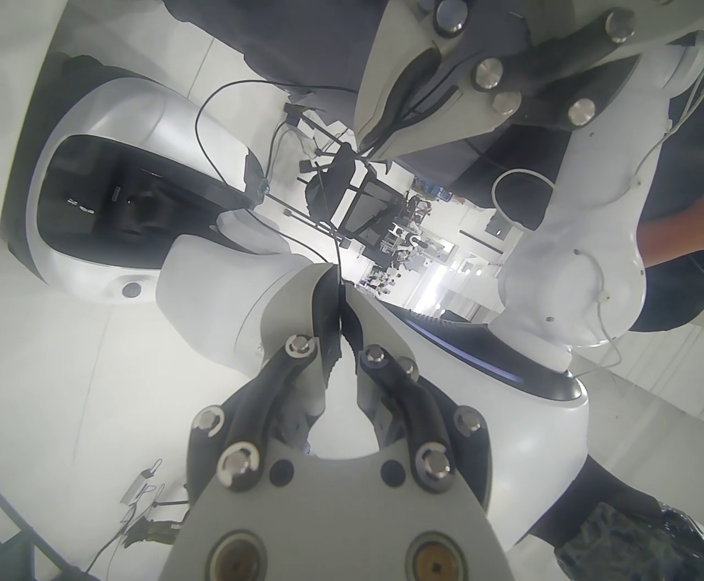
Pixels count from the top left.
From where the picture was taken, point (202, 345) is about 398 millimetres away.
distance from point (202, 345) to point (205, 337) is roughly 19 millimetres
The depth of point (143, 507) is 2179 millimetres.
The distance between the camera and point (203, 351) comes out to 406 millimetres.
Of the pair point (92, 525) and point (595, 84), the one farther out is point (92, 525).
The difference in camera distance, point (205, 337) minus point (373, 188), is -1623 millimetres.
